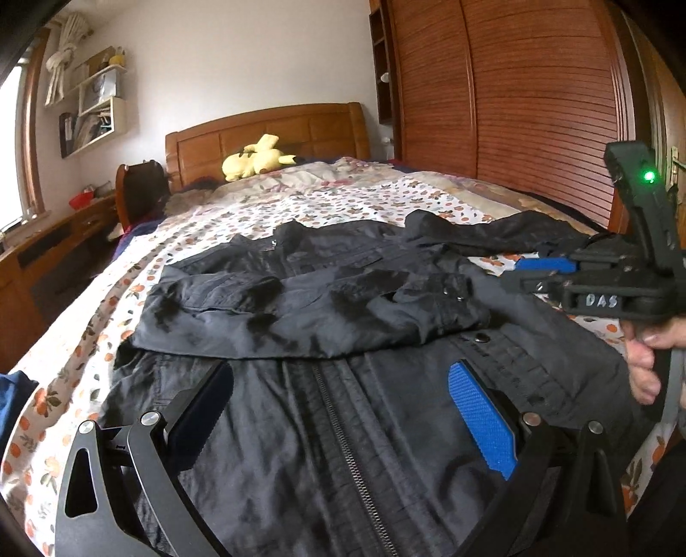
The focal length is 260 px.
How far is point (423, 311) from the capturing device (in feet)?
0.873

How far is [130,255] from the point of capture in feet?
2.325

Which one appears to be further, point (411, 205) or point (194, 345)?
point (411, 205)

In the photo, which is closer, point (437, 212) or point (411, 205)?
point (437, 212)

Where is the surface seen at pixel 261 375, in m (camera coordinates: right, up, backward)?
(-0.076, -0.082, -0.230)

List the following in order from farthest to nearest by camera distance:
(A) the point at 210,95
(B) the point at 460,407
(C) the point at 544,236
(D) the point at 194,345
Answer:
(A) the point at 210,95
(C) the point at 544,236
(D) the point at 194,345
(B) the point at 460,407

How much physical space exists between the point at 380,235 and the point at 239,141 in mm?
1575

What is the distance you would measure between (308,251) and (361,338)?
0.281m

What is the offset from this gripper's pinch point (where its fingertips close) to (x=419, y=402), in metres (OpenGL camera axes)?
(0.060, -0.054, -0.055)

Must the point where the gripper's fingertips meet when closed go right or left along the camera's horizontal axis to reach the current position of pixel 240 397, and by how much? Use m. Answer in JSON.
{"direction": "left", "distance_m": 0.092}

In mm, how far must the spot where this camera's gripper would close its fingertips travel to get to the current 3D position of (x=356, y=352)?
120

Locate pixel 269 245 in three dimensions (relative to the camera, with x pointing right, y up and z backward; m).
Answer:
(-0.153, 0.088, -0.533)

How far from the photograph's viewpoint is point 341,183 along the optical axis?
4.021ft

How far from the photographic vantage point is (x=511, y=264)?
1.324 ft

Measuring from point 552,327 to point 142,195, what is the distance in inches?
64.10

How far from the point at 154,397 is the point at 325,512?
0.210 meters

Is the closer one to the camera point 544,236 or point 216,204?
point 544,236

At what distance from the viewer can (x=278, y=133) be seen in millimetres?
1585

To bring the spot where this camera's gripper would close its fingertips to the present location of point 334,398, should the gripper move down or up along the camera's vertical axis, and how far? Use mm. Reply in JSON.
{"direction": "down", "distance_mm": 57}

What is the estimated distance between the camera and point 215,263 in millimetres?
463

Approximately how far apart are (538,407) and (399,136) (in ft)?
5.759

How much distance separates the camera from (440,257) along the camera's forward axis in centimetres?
39.7

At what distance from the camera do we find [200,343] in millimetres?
271

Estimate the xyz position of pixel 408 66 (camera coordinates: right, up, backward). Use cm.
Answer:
(40.3, 135.0, -114.4)

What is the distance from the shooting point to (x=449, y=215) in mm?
629

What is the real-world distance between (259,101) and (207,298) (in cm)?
184.8

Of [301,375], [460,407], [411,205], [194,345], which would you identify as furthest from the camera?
[411,205]
